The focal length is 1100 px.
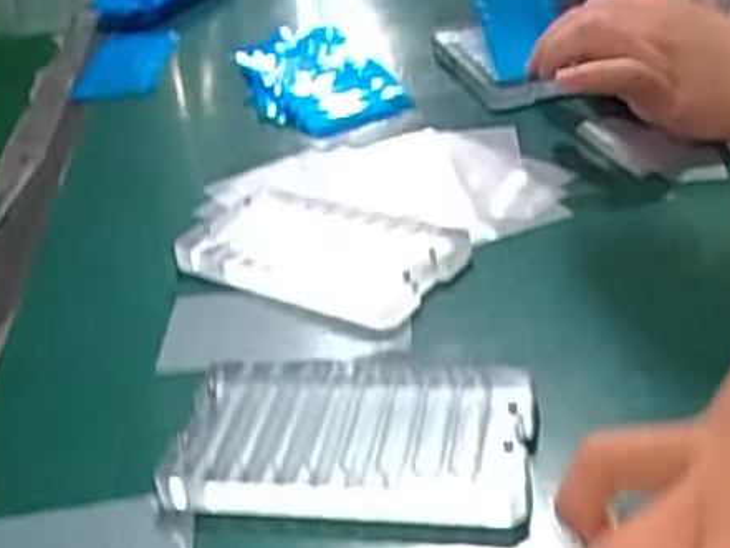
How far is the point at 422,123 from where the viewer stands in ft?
1.99

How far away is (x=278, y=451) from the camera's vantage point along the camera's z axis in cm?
37.2

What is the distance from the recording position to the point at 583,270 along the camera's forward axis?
481 millimetres

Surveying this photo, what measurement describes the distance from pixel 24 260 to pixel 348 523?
0.26 m

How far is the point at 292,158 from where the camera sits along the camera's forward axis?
593 mm

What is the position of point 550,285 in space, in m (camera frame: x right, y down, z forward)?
(0.079, 0.005, 0.474)

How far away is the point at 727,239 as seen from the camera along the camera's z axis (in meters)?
0.49

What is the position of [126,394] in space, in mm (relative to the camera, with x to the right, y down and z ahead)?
(-117, 59, 537)

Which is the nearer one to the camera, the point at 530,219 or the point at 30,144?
the point at 530,219

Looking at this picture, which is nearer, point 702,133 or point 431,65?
point 702,133

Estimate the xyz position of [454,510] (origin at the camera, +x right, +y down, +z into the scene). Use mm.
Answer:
(28, 75, 352)

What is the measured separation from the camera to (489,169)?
1.823 ft

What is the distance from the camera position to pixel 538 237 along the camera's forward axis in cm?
49.8

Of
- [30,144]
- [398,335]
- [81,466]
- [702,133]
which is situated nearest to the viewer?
[398,335]

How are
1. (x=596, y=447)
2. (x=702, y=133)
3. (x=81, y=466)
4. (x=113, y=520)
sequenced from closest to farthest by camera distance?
(x=596, y=447) < (x=113, y=520) < (x=81, y=466) < (x=702, y=133)

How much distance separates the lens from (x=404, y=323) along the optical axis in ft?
1.48

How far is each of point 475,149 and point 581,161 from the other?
2.23 inches

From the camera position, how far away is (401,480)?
355mm

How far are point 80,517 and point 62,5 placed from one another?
87.8 cm

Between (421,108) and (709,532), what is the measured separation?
1.345 ft

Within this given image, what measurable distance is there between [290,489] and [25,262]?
9.75 inches

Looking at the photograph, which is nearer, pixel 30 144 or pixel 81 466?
pixel 81 466

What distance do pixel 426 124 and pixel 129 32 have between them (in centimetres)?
30.5
